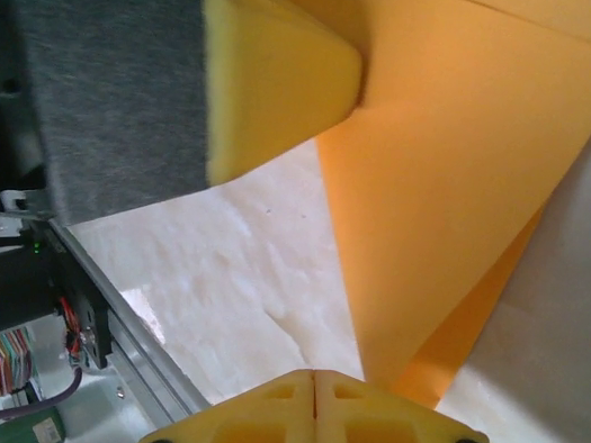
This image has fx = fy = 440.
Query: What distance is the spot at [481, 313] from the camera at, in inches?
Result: 3.6 inches.
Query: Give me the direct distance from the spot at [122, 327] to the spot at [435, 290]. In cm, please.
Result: 26.5 centimetres.
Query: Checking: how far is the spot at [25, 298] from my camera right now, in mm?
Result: 354 millimetres.
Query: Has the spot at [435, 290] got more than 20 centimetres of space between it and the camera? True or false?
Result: False.
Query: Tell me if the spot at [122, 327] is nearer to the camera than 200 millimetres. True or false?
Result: False.
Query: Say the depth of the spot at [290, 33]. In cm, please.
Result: 7.9 centimetres.
